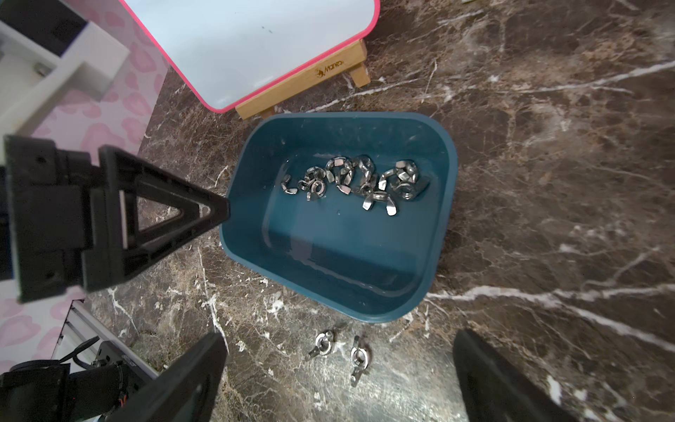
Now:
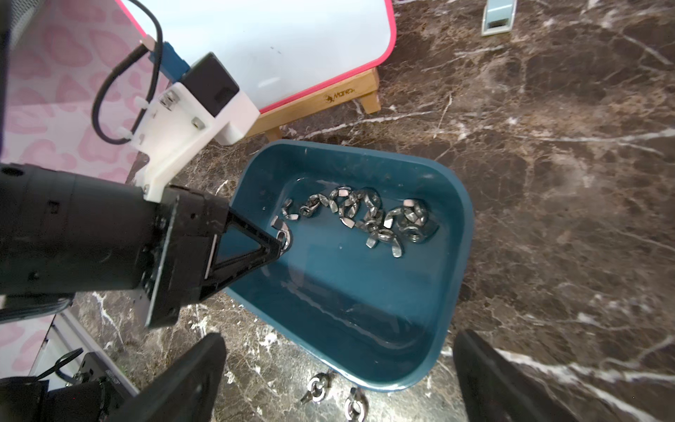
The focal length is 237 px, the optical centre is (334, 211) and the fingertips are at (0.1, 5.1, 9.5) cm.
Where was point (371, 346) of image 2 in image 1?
[370, 297]
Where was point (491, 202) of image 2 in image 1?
[477, 155]
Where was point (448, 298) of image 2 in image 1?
[435, 243]
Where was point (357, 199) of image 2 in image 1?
[352, 167]
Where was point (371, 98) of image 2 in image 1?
[360, 71]
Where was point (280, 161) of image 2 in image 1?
[275, 139]
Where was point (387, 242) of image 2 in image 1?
[382, 201]
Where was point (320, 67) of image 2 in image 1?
[310, 43]
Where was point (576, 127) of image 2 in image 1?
[553, 77]
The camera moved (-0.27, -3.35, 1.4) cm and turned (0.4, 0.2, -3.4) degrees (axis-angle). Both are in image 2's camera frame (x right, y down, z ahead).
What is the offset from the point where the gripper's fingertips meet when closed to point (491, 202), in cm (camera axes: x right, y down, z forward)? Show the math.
Same point in image 1: (477, 155)
Lens distortion: small, but non-square pixels can throw off triangulation
Depth: about 21.8 cm
Right of the camera = (x - centre x) * depth / focal length = (491 - 334) * 21.8 / 237 = 14.4 cm
Down from the camera = (y - centre y) * depth / focal length = (202 - 211) * 21.8 / 237 = -0.8 cm
Offset = (right, down, depth) - fingertips = (14.4, -0.8, 21.8) - (0.1, 5.1, 9.5) = (14.3, -5.9, 12.3) cm
Would closing now pinch that exact spot? no
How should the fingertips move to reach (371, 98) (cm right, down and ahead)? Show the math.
Same point in image 1: (360, 71)
Lens distortion: small, but non-square pixels can throw off triangulation
Depth: about 28.6 cm
Right of the camera: about 4.5 cm
Down from the camera: about -12.8 cm
Offset = (right, down, depth) - fingertips = (4.5, -12.8, 28.6) - (0.1, 5.1, 9.5) = (4.4, -17.9, 19.1) cm
Would closing now pinch that exact spot? no
